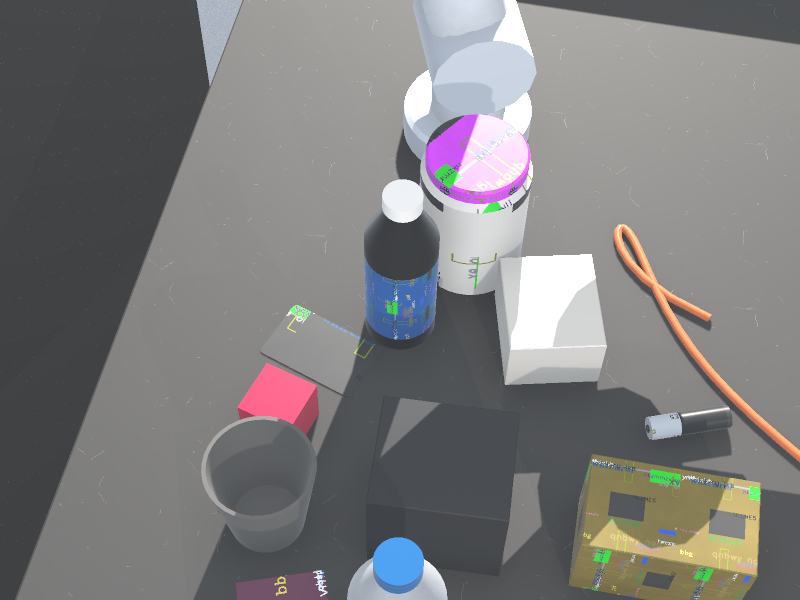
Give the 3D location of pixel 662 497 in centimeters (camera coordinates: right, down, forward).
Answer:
(18.4, 13.8, 93.2)

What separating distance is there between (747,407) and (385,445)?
1.020 feet

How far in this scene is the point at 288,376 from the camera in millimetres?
1019

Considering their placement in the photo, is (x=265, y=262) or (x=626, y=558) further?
(x=265, y=262)

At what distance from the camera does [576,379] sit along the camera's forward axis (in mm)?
1066

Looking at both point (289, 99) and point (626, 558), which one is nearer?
point (626, 558)

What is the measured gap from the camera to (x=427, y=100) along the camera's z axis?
119.1 cm

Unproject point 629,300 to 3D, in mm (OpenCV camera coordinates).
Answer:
(192, 0, 1115)

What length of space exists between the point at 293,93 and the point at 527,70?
0.822 ft

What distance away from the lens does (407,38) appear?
1.282m

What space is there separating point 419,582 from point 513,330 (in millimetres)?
297

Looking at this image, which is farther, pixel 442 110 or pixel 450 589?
pixel 442 110

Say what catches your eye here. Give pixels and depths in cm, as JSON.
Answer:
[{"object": "battery", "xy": [688, 422], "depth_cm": 103.1}]

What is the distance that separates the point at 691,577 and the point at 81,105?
0.906 metres

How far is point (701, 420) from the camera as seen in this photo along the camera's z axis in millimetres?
1032

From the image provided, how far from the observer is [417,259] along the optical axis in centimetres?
98.9

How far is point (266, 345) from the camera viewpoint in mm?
1085

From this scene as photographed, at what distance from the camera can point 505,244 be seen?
41.86 inches
